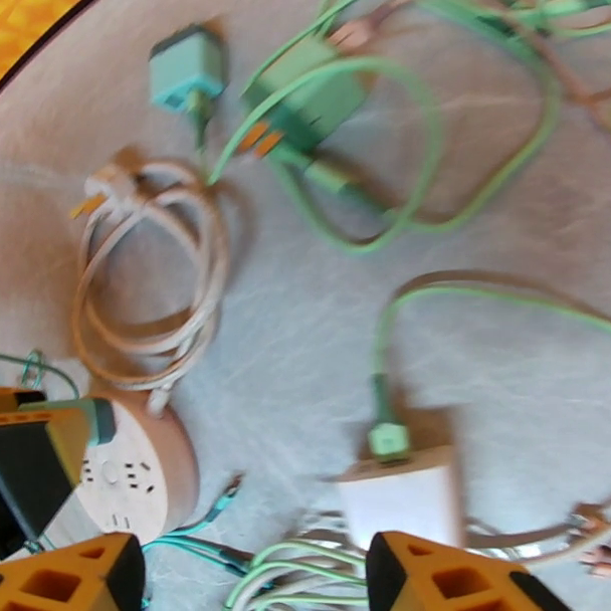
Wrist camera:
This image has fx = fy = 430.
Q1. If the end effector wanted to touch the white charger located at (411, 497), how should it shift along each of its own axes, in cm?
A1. The hand-frame displacement from the fingertips to the white charger located at (411, 497) is 6.0 cm right, 4.4 cm down and 4.5 cm forward.

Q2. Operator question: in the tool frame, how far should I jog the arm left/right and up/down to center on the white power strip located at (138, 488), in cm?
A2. To line the gripper up with the white power strip located at (138, 488) in its own frame, it should move 7.1 cm left and 10.5 cm down.

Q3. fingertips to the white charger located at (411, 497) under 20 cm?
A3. Yes.

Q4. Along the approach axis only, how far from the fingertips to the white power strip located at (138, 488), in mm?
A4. About 104 mm along the axis.

